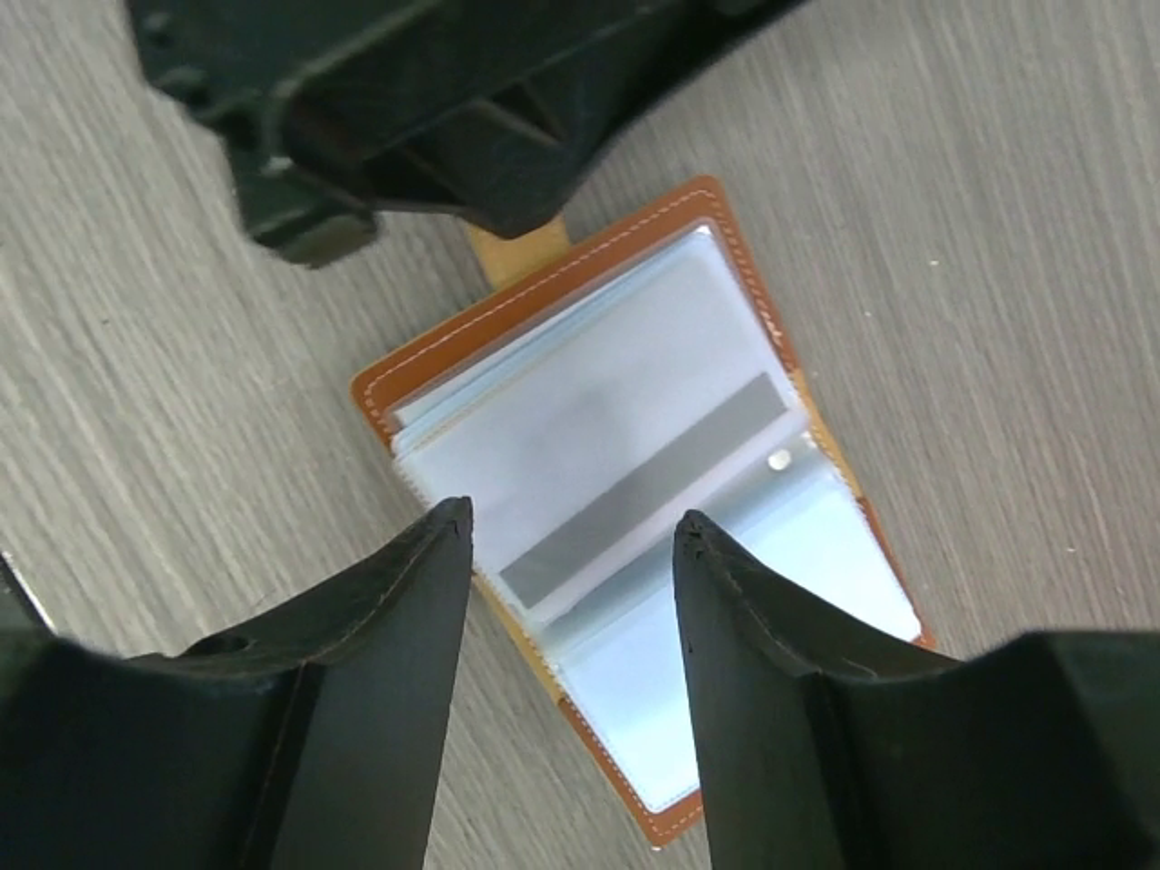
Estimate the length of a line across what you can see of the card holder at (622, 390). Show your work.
True span ≈ 10.1 cm
Edge pixels: (500, 615), (820, 423)
Apparent span = √((820 - 500)² + (615 - 423)²) = 373 px
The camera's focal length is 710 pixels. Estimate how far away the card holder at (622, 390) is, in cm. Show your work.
Distance from the camera = focal length · true span / apparent span = 710 · 10.1 / 373 = 19.2 cm
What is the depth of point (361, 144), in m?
0.063
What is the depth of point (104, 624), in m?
0.168
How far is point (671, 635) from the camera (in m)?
0.192
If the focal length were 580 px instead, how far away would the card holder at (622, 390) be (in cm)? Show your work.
Distance from the camera = focal length · true span / apparent span = 580 · 10.1 / 373 = 15.7 cm
